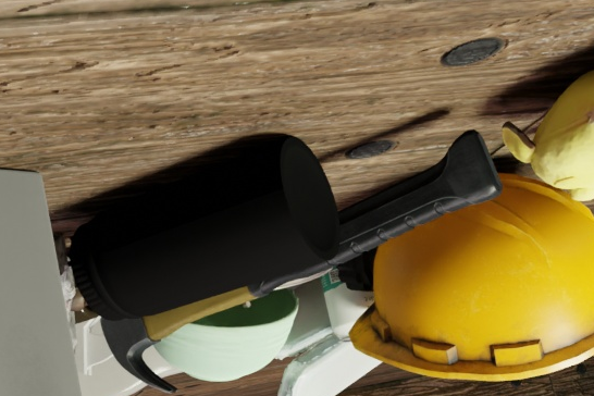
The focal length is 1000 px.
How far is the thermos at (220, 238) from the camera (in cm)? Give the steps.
Edges: (78, 285), (330, 185)
Actual size parallel to the image plane ≈ 19.4 cm
Size in the image = sqrt((330 - 78)^2 + (285 - 185)^2) = 271 px
Depth = focal length * actual size / size in the image = 1000 * 19.4 / 271 = 71.6 cm
